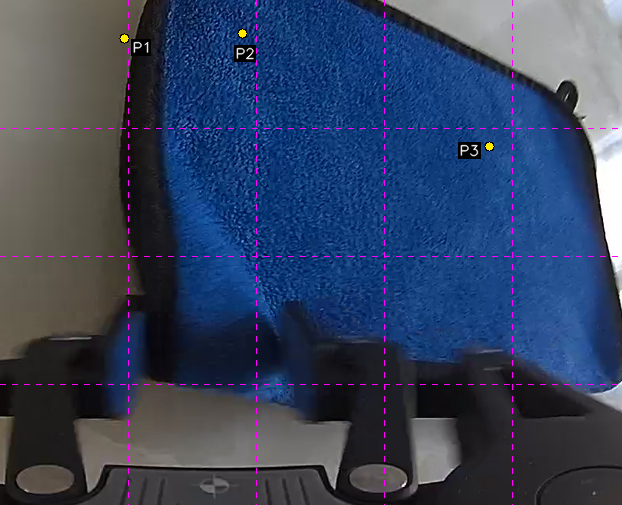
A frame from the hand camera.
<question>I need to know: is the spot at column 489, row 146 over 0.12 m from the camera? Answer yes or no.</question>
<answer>Yes</answer>
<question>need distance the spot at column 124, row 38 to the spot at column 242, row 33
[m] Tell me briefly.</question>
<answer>Roughly 0.045 m.</answer>
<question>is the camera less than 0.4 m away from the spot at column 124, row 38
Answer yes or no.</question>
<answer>Yes</answer>
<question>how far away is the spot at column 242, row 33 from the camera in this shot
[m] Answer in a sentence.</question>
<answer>I'd say 0.203 m.</answer>
